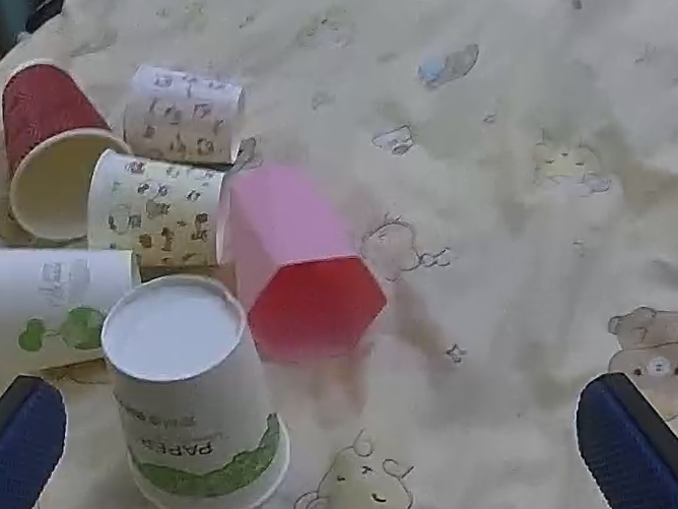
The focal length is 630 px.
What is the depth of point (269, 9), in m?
0.598
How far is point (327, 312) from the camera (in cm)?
28.9
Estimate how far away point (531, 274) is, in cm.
31.2
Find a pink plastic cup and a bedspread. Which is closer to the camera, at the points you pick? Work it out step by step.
Pink plastic cup: at (308, 296), depth ~ 27.9 cm
Bedspread: at (675, 103), depth ~ 37.4 cm
Depths: 27.9 < 37.4
Closer: pink plastic cup
